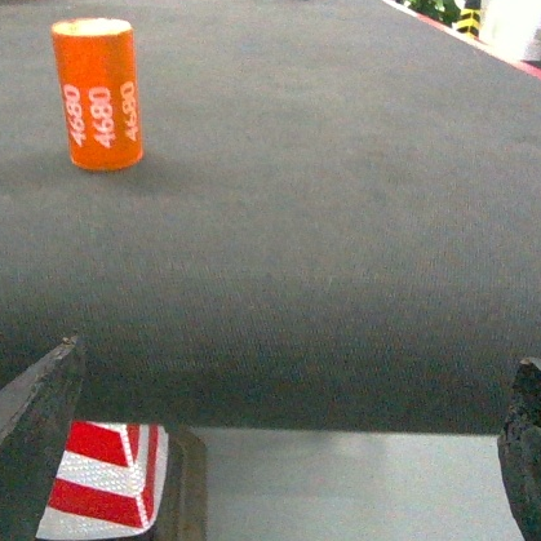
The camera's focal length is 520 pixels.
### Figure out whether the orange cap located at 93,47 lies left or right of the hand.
My answer: left.

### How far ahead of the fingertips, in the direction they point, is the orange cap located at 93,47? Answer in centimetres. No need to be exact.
22cm more.

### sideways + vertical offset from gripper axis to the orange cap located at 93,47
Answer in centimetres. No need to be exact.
Shift 9cm left and 2cm up.

